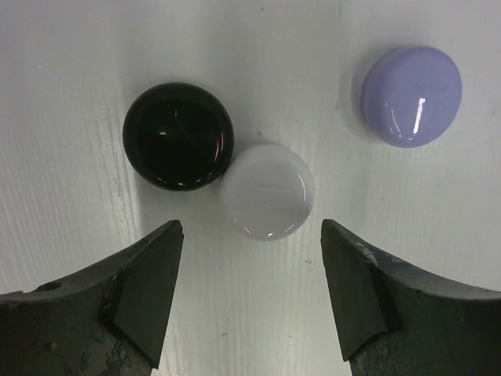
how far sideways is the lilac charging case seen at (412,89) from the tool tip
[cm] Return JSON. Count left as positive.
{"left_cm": -7.8}
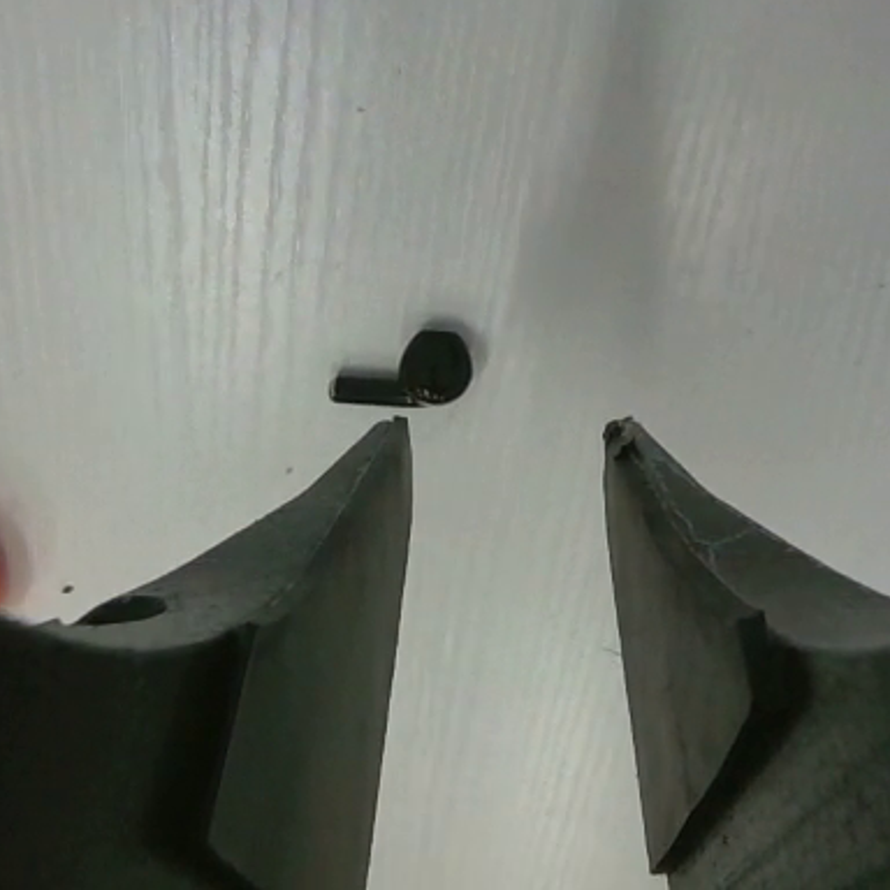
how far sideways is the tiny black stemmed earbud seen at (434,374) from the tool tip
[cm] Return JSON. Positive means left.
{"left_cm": 1.6}
